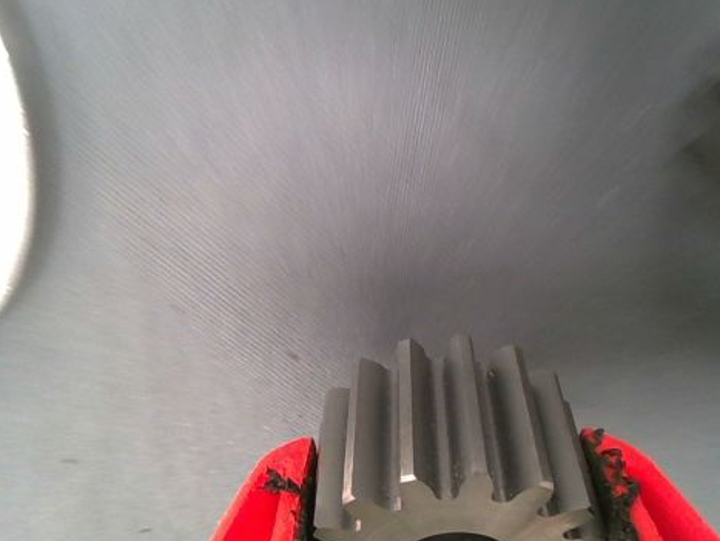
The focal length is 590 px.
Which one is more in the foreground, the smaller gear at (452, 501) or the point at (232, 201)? The nearer one is the smaller gear at (452, 501).
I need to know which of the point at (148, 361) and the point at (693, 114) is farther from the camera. The farther one is the point at (148, 361).
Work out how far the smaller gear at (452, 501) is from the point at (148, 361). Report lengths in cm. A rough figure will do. My estimate is 8 centimeters.
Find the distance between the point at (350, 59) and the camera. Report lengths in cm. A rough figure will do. Approximately 9 centimeters.
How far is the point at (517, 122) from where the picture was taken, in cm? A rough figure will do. 10 centimeters or so.
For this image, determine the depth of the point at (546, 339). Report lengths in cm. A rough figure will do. I'd say 12 centimeters.
